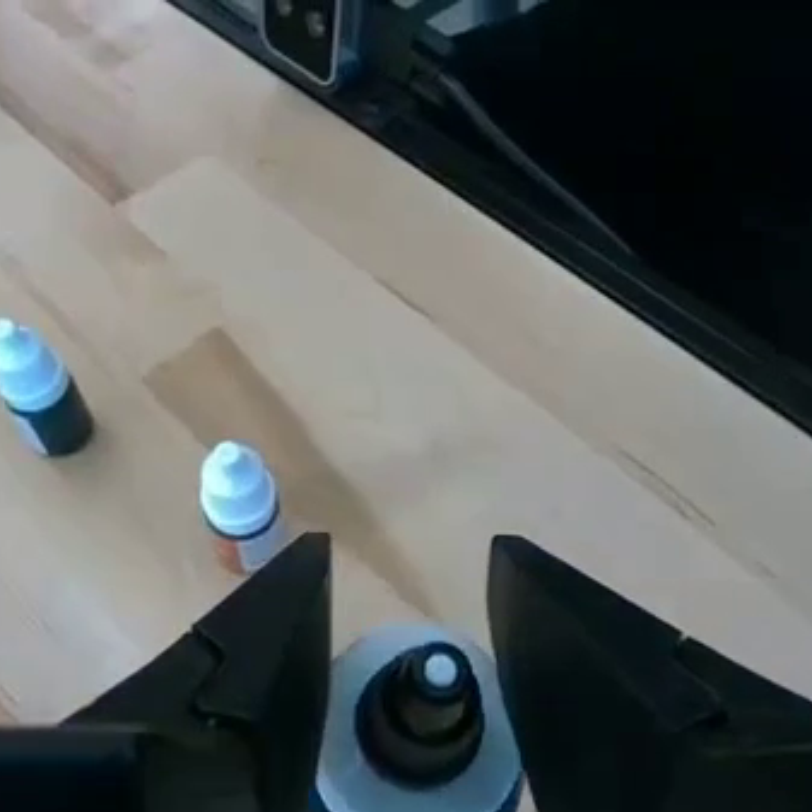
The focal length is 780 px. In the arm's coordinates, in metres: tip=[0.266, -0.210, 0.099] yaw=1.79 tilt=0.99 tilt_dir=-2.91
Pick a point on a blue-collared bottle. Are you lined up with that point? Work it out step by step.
Blue-collared bottle: at (413, 728)
Going straight down, the gripper lands at: (407, 761)
Offset right in the picture ≈ -0.003 m
Offset up in the picture ≈ -0.021 m (as if seen from straight overhead; perspective puts the point's pixel above the landing spot)
Picture right, in the arm's axes = (cos(yaw), sin(yaw)) = (cos(1.79), sin(1.79)) = (-0.217, 0.976)
Picture up, in the arm's axes = (-sin(yaw), cos(yaw)) = (-0.976, -0.217)
Move = offset right · picture right + offset up · picture up = -0.003 · (-0.217, 0.976) + (-0.021) · (-0.976, -0.217) = (0.021, 0.002) m
Goal = tip + move = (0.266, -0.210) + (0.021, 0.002) = (0.287, -0.208) m
Length of the move = √(0.021² + 0.002²) = 0.021 m
Lined up (within 0.02 m)? 0.021 ≥ 0.02, so no
